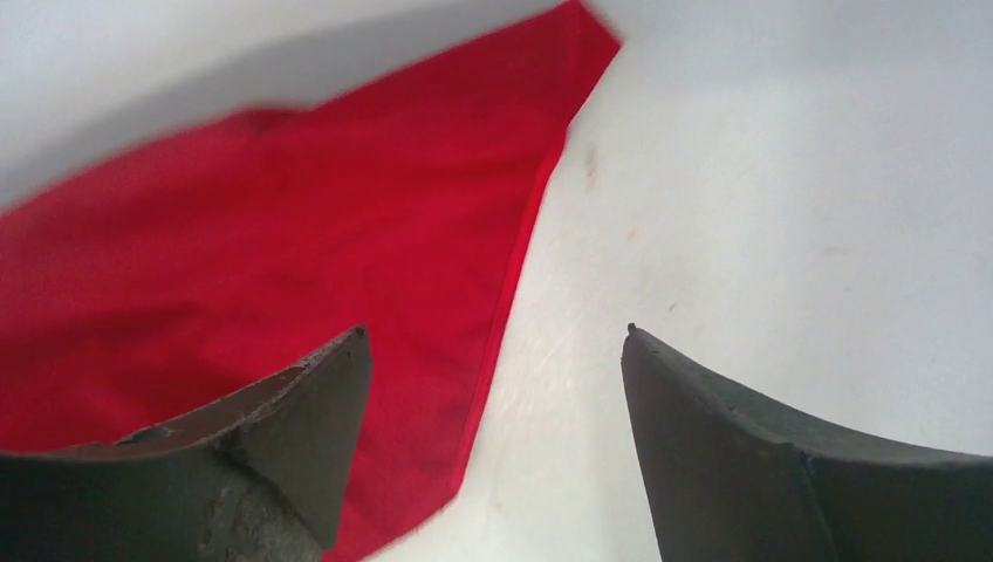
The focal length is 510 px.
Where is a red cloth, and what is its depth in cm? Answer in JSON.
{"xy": [287, 225], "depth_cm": 27.1}
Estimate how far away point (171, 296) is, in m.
0.29
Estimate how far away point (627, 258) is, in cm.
25.9
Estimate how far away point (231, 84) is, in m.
0.26
